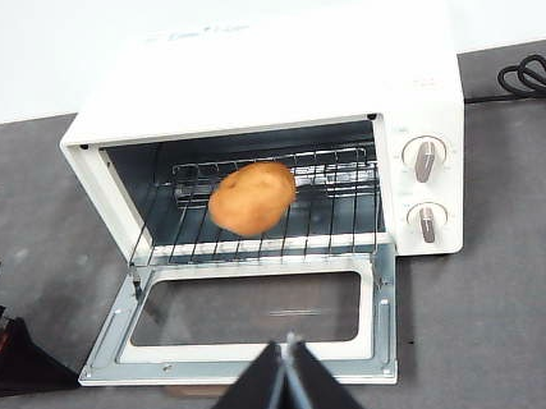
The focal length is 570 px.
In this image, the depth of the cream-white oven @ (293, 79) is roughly 531 mm.
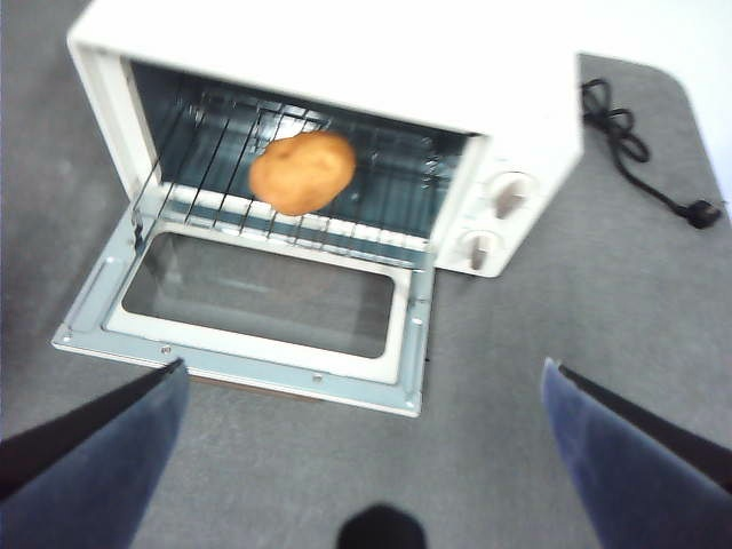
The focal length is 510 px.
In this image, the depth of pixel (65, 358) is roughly 429 mm.
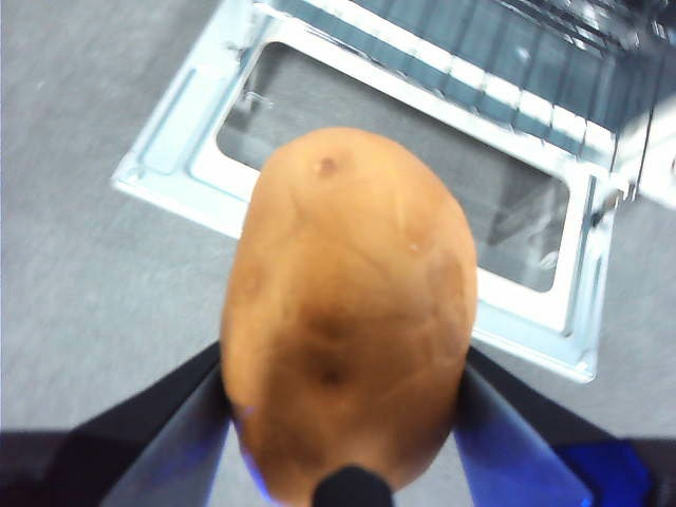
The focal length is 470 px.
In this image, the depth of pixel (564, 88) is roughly 325 mm.
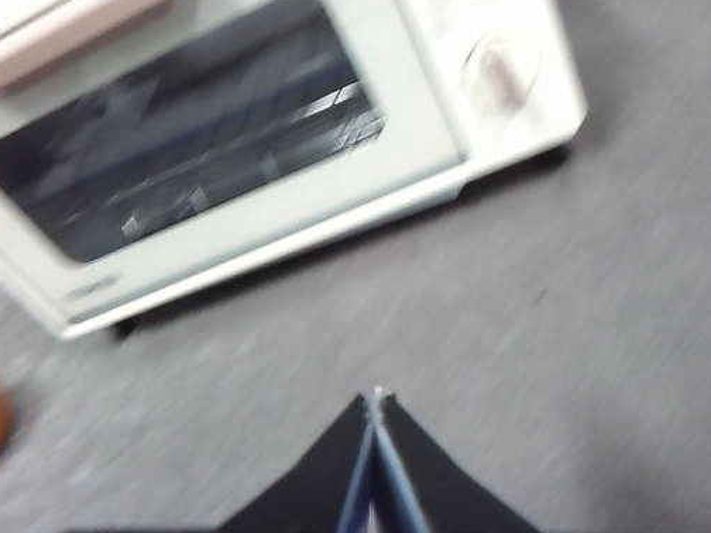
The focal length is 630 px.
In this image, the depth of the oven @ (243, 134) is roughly 356 mm.
